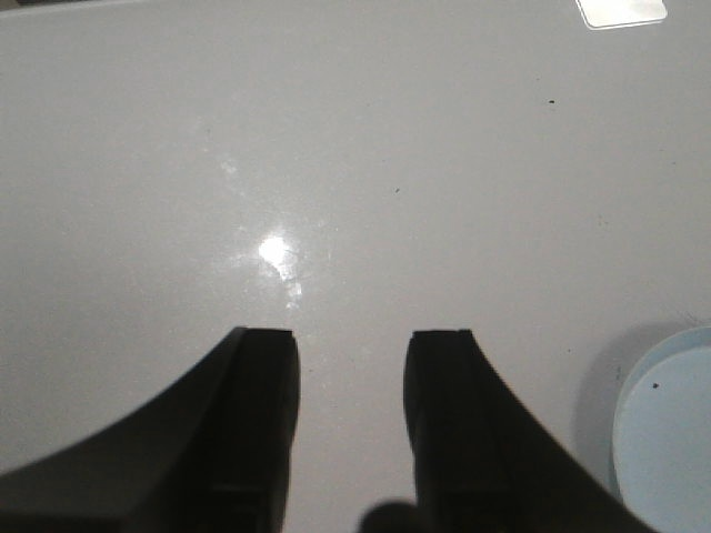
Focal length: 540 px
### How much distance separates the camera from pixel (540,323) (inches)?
15.8 in

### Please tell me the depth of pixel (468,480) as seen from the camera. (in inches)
2.9 in

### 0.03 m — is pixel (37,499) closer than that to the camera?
no

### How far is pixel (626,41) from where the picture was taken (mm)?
508 mm

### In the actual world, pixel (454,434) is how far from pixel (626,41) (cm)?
53.0 cm

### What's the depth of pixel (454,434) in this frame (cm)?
8.3 cm

